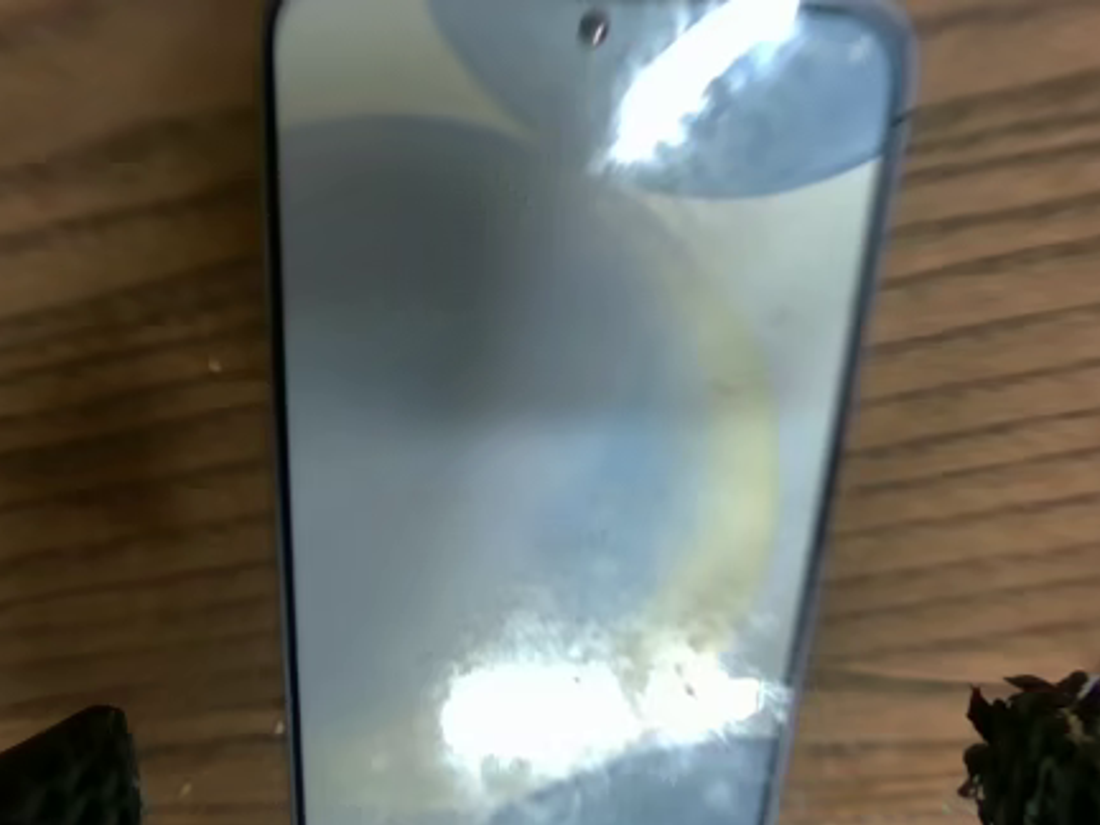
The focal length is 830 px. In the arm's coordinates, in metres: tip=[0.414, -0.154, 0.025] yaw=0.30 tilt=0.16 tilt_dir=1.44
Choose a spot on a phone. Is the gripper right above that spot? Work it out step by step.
Phone: pixel (581, 176)
Where the gripper would land: (519, 641)
Gap right in the picture: about 0.007 m
Gap up in the picture: about 0.063 m
Picture right, in the arm's axes = (cos(yaw), sin(yaw)) = (cos(0.30), sin(0.30)) = (0.955, 0.296)
Picture up, in the arm's axes = (-sin(yaw), cos(yaw)) = (-0.296, 0.955)
Move = gap right * picture right + gap up * picture up = 0.007 * (0.955, 0.296) + 0.063 * (-0.296, 0.955) = (-0.012, 0.062) m
New position = tip + move = (0.414, -0.154) + (-0.012, 0.062) = (0.402, -0.092) m
Distance to move = sqrt((-0.012)^2 + 0.062^2) = 0.063 m
Lined up (within 0.02 m)? 0.063 >= 0.02, so no
